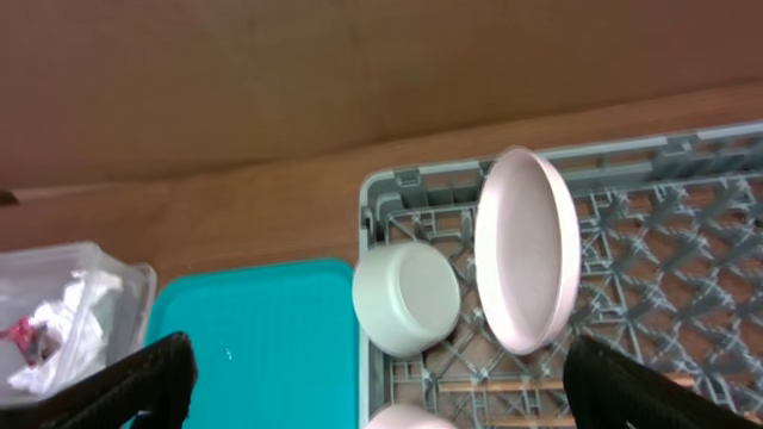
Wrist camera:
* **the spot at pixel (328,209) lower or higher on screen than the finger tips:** higher
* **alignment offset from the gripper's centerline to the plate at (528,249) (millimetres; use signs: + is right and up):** (137, -107)
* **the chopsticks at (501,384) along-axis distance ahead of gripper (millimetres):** 221
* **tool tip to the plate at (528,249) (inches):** 11.6
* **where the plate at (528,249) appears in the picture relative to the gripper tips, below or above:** above
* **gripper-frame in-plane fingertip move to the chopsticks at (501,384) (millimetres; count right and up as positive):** (127, -259)
